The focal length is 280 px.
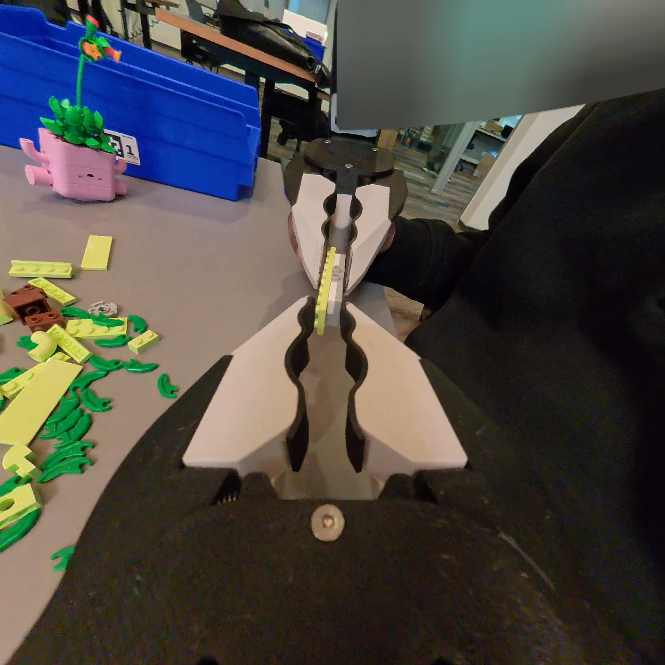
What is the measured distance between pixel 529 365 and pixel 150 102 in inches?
16.85

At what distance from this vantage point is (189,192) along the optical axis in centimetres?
36.2

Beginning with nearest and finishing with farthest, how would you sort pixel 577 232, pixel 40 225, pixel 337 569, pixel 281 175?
1. pixel 337 569
2. pixel 577 232
3. pixel 40 225
4. pixel 281 175

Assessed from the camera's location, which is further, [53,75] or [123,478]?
[53,75]

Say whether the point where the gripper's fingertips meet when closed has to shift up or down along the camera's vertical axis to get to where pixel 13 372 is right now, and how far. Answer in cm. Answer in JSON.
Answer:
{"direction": "down", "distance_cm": 3.7}

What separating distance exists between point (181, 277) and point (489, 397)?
0.270 meters

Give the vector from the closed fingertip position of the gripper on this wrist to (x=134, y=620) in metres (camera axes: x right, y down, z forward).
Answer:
(-0.028, 0.055, -0.113)

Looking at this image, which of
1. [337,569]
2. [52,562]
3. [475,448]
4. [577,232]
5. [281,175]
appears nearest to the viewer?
[337,569]

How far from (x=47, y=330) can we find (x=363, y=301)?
0.256 m

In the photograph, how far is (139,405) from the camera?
165 mm

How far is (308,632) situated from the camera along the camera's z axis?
0.127 feet

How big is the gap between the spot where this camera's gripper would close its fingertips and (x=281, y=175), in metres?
0.453

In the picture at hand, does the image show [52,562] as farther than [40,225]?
No

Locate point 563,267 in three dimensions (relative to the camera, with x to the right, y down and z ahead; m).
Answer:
(0.163, -0.046, 0.197)

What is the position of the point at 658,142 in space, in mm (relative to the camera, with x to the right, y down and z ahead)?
(194, -113, 166)

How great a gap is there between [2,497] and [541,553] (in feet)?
0.625

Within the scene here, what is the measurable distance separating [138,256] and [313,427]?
0.718 feet

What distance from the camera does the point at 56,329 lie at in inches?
6.94

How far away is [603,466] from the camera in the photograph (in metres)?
0.146

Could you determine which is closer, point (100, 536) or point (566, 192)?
point (100, 536)

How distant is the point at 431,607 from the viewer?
0.041 metres

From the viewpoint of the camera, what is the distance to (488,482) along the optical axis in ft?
0.198

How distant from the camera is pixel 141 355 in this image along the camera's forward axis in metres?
0.187

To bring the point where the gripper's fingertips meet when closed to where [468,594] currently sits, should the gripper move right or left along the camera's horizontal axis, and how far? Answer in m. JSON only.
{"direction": "right", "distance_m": 0.020}

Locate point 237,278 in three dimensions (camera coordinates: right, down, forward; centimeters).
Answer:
(-9.3, -5.2, 27.2)

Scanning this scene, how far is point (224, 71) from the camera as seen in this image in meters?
3.967

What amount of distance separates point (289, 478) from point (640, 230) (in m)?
0.249
